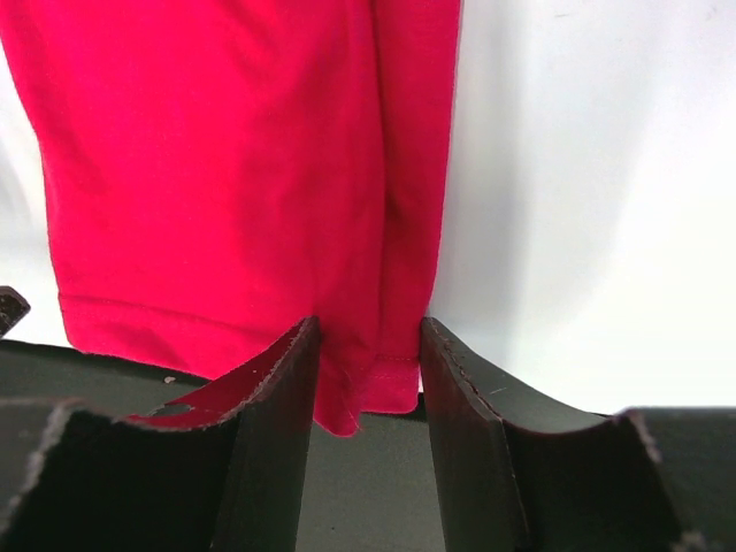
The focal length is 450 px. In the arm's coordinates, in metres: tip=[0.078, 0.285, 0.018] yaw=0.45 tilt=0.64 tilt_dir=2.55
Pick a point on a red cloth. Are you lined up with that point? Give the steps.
Red cloth: at (244, 152)
Where the gripper would land if lowered straight down: (369, 330)
Error right in the image ≈ -0.043 m
Error up in the image ≈ 0.056 m
Image right, in the arm's axes = (cos(yaw), sin(yaw)) = (cos(0.45), sin(0.45)) = (0.900, 0.435)
Image up, in the arm's axes = (-sin(yaw), cos(yaw)) = (-0.435, 0.900)
Move = error right × image right + error up × image up = -0.043 × (0.900, 0.435) + 0.056 × (-0.435, 0.900) = (-0.063, 0.032) m
Target = tip + move = (0.078, 0.285) + (-0.063, 0.032) = (0.015, 0.317) m
Distance to move = √((-0.063)² + 0.032²) = 0.071 m
Lined up (within 0.02 m)? 0.071 ≥ 0.02, so no
